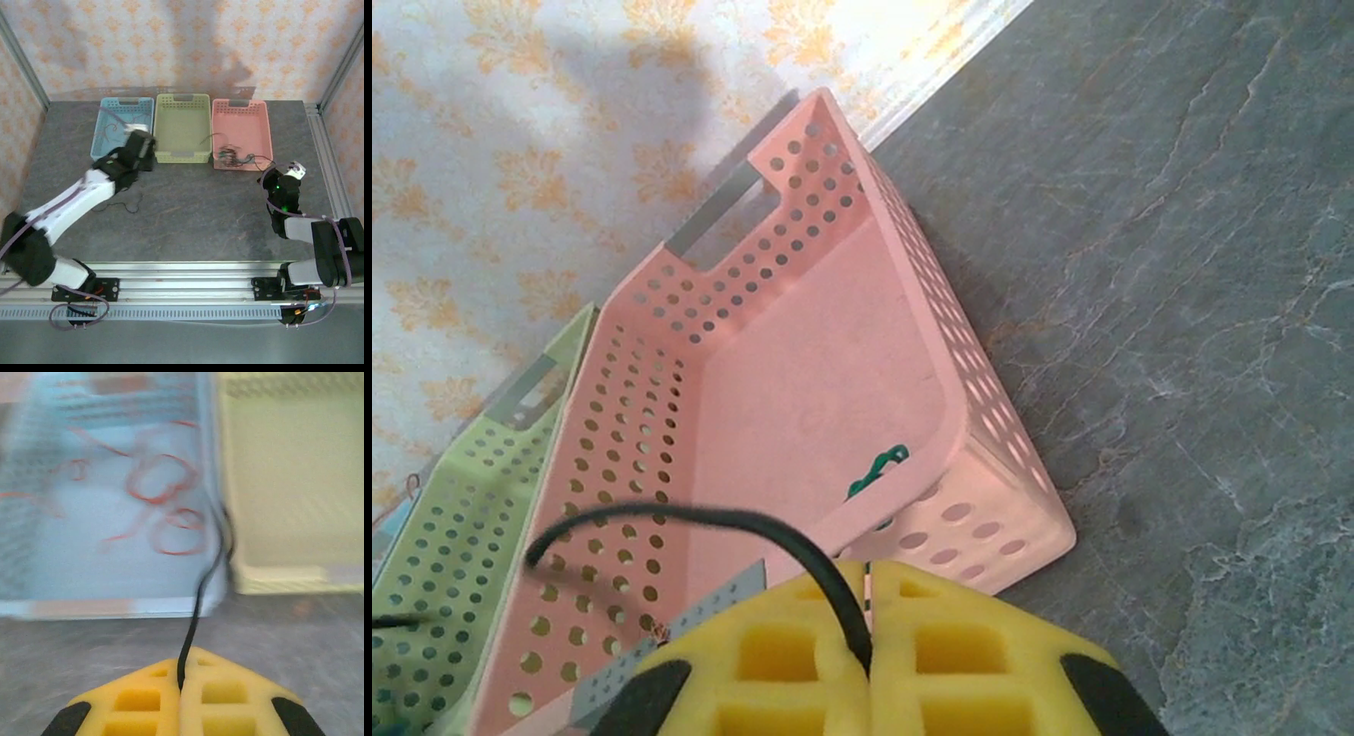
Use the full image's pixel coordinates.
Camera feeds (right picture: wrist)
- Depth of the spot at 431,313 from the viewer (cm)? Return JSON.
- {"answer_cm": 47.5}
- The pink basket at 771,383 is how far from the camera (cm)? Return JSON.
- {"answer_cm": 36.1}
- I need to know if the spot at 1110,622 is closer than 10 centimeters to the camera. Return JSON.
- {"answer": false}
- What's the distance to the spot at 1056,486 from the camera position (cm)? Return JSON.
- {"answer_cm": 20.3}
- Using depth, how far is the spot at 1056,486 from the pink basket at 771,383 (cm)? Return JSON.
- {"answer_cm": 20.2}
